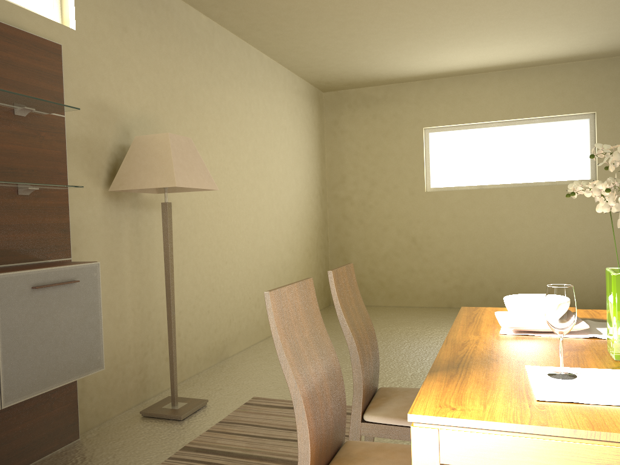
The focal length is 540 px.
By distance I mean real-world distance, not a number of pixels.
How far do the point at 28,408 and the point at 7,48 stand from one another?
184 cm

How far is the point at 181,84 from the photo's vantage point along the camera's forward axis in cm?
424

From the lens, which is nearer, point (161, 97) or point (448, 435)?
point (448, 435)

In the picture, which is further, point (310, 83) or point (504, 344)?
point (310, 83)

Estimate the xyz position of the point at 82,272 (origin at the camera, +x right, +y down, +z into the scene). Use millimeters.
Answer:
(-1139, 201, 2683)

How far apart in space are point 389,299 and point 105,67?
4956mm

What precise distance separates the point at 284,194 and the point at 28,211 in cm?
353

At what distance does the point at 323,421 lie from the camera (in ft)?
5.22

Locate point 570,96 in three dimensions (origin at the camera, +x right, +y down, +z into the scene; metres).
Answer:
(3.12, -1.63, 6.45)

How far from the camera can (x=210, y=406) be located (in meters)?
3.57

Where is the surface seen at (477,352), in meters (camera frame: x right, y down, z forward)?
(0.51, 0.37, 1.65)

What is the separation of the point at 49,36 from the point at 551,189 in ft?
18.6

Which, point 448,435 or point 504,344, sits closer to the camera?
point 448,435

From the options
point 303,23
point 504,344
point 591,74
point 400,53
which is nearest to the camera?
point 504,344

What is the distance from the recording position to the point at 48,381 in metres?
2.47

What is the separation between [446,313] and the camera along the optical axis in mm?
6622

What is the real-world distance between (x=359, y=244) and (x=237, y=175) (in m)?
2.82

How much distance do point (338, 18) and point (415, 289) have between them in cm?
377

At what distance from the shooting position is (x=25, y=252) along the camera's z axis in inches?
109

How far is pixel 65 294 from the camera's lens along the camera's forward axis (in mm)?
2579

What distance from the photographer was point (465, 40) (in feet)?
18.0

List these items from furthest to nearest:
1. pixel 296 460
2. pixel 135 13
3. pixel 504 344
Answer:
pixel 135 13 → pixel 296 460 → pixel 504 344

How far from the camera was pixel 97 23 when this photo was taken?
11.1 feet
